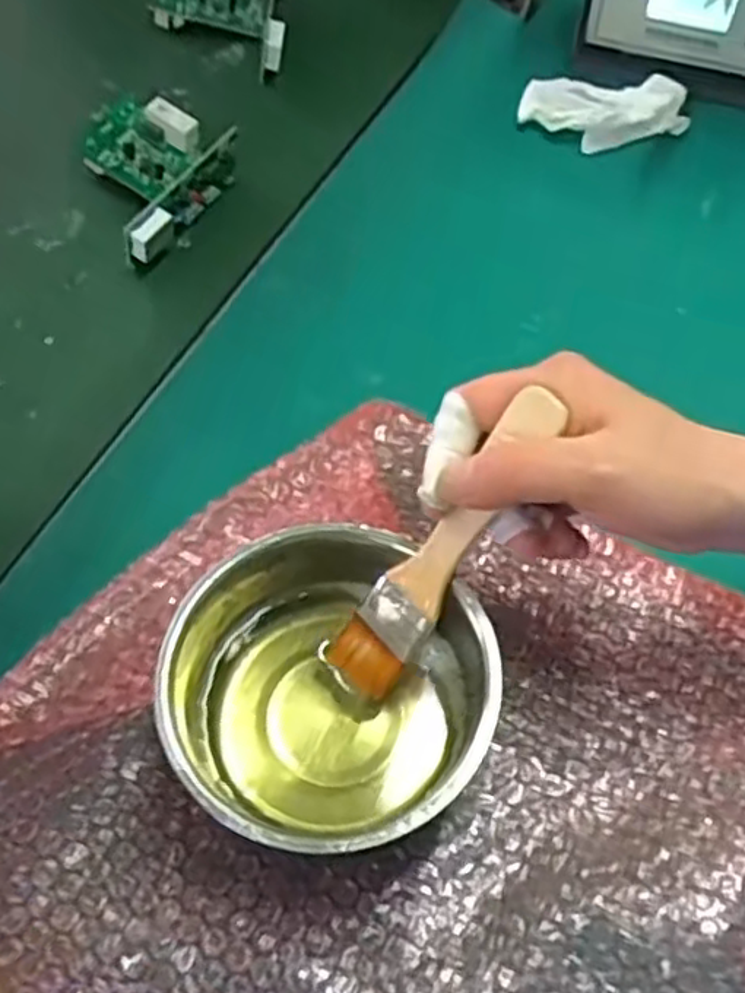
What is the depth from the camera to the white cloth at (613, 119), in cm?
55.8
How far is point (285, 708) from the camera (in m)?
0.310
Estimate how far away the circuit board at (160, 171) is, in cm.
51.5
